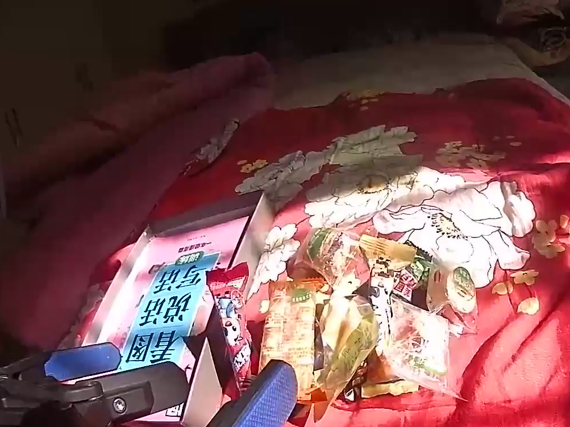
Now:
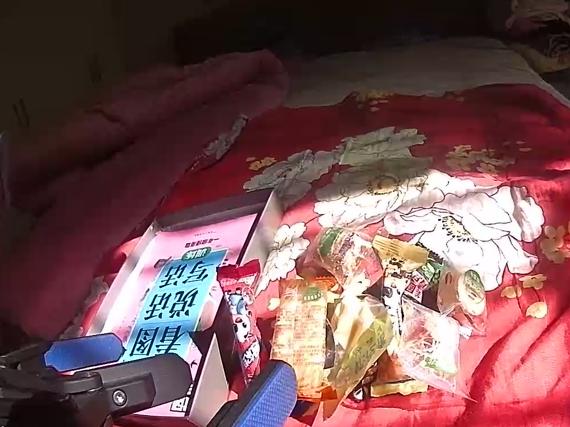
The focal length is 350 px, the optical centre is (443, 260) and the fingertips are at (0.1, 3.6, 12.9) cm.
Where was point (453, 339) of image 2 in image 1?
[443, 338]
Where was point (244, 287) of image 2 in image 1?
[232, 290]
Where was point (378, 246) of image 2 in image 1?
[365, 246]
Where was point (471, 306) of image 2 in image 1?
[461, 304]
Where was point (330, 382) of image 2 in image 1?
[319, 384]
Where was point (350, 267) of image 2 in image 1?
[340, 267]
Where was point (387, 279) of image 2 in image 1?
[374, 278]
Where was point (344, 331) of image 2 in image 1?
[332, 332]
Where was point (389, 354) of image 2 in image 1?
[378, 354]
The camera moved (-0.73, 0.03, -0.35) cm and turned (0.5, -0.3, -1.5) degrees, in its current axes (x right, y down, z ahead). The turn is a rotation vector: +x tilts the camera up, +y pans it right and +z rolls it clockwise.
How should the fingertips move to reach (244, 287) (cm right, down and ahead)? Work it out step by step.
In image 1: (232, 290)
Lens distortion: too large to triangulate
Estimated depth: about 21.9 cm
Right of the camera: about -14.2 cm
Down from the camera: about 1.9 cm
From the fingertips = (right, down, depth) - fingertips = (-14.2, 1.9, 21.9) - (0.1, 3.6, 12.9) = (-14.3, -1.7, 9.0) cm
Is that point where the fingertips would close? no
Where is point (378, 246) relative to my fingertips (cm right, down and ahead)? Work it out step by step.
In image 1: (365, 246)
Lens distortion: small
With the camera's turn undone = (365, 246) rotated by (-0.5, 0.3, 1.5) degrees = (367, 247)
Parallax in x = 367 - 378 = -11 px
Pixels from centre = 367 - 443 = -76 px
Depth = (focal length * move right - pixels from centre * move ahead) / parallax = (350 * (-0.73) - (-76) * (-0.35)) / (-11) = (-255.5 - 26.6) / (-11) = -282.1 / (-11) = 25.6 cm
Right of the camera = (x - centre x) * depth / focal length = (378 - 443) * 25.6 / 350 = -4.8 cm
Down from the camera = (y - centre y) * depth / focal length = (246 - 260) * 25.6 / 350 = -1.0 cm
From the fingertips = (right, down, depth) - fingertips = (-4.8, -1.0, 25.6) - (0.1, 3.6, 12.9) = (-4.9, -4.6, 12.7) cm
Is that point where the fingertips would close? no
